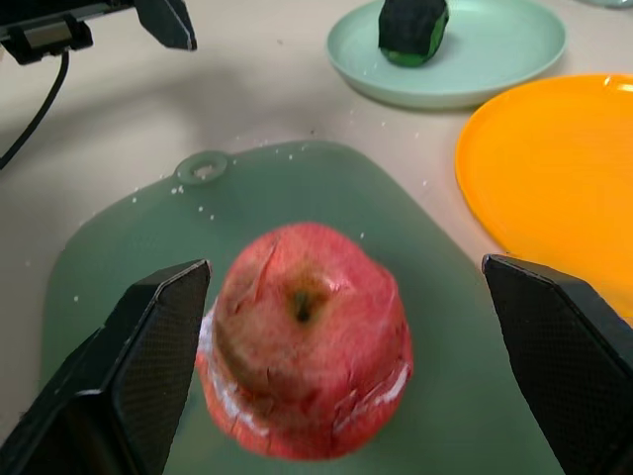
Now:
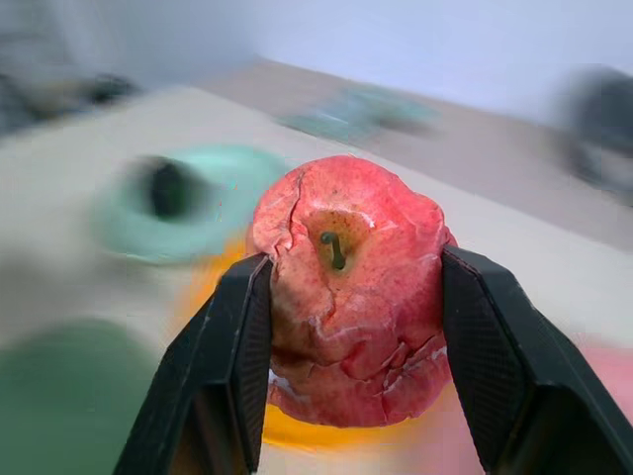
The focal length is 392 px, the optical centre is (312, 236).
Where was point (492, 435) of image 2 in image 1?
on the gripper
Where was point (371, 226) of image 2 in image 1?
moved
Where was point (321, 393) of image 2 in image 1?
moved
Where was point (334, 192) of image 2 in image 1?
moved
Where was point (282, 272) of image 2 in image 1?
moved
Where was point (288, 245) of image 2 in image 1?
moved
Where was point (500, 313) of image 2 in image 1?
on the gripper
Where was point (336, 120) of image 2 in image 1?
out of view
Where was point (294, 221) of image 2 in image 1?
moved
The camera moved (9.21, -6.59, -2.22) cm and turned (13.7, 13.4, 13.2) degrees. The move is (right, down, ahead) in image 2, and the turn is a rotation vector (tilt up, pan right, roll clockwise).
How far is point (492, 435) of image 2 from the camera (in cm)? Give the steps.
Match in image 1: it moves with the camera, so can't triangulate
Depth ≈ 6.8 cm
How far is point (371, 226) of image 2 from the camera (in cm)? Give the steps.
Match in image 1: it moved, so can't triangulate
Depth ≈ 9.6 cm
